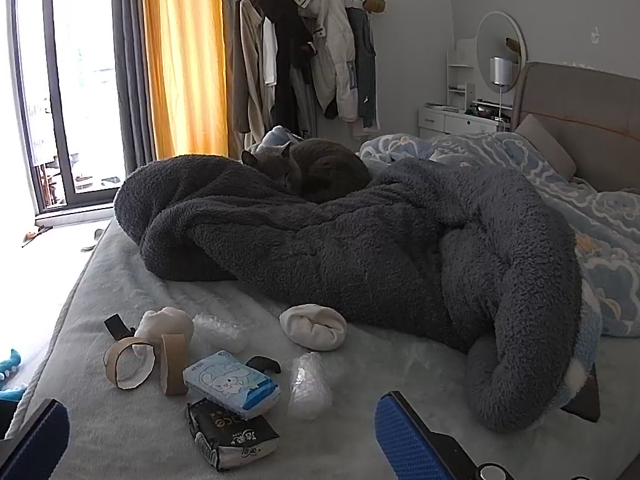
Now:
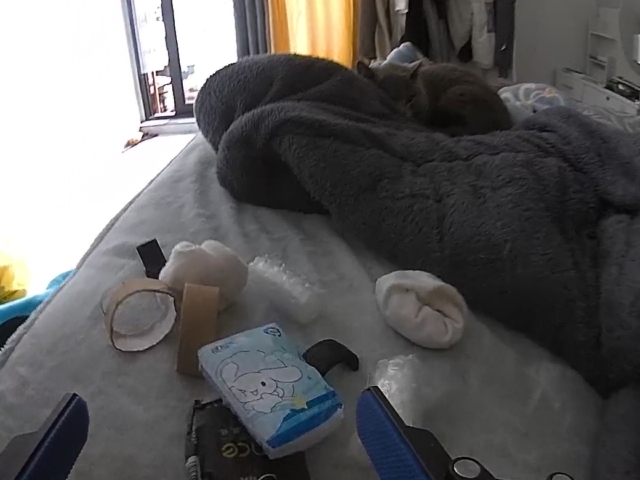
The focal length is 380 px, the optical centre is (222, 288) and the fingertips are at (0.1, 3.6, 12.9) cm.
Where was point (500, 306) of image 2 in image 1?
[370, 315]
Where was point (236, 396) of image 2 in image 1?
[215, 389]
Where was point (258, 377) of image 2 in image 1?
[225, 377]
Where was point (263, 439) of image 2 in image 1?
[239, 407]
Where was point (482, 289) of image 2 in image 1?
[354, 306]
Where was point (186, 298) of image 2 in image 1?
[165, 343]
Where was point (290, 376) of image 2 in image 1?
[243, 373]
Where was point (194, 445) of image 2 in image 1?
[197, 426]
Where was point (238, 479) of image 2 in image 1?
[231, 436]
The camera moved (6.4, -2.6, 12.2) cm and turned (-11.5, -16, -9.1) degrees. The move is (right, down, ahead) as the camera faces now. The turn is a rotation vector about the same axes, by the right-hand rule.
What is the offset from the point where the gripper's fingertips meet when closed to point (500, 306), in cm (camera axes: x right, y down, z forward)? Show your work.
Match in image 1: (370, 315)
Lens distortion: large, but it mostly cancels out here
Without the rotation = (370, 315) rotated by (11.5, 16, 9.1) degrees = (510, 273)
Shift in y = 273 - 306 = -33 px
Pixels from centre = 273 - 288 = -15 px
Depth = (focal length * move down - pixels from centre * move ahead) / shift = (380 * (-2.6) - (-15) * 12.2) / (-33) = (-988 - (-183)) / (-33) = -805 / (-33) = 24.4 cm
Right of the camera ≈ 22.3 cm
Down from the camera ≈ 1.5 cm
From the fingertips = (right, down, depth) - fingertips = (22.3, 1.5, 24.4) - (0.1, 3.6, 12.9) = (22.2, -2.1, 11.5) cm
Between the fingers? no
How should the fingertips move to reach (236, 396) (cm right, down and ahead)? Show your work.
Match in image 1: (215, 389)
Lens distortion: small
Without the rotation = (215, 389) rotated by (11.5, 16, 9.1) degrees = (312, 318)
Shift in y = 318 - 396 = -78 px
Pixels from centre = 318 - 288 = 30 px
Depth = (focal length * move down - pixels from centre * move ahead) / shift = (380 * (-2.6) - 30 * 12.2) / (-78) = (-988 - 366) / (-78) = -1354 / (-78) = 17.4 cm
Right of the camera = (x - centre x) * depth / focal length = (236 - 222) * 17.4 / 380 = 0.6 cm
Down from the camera = (y - centre y) * depth / focal length = (396 - 288) * 17.4 / 380 = 4.9 cm
From the fingertips = (right, down, depth) - fingertips = (0.6, 4.9, 17.4) - (0.1, 3.6, 12.9) = (0.5, 1.3, 4.5) cm
Between the fingers? no
